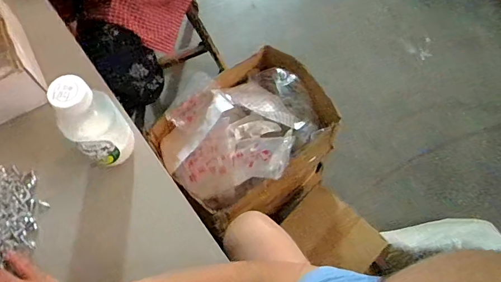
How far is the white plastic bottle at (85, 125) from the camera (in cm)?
45.6
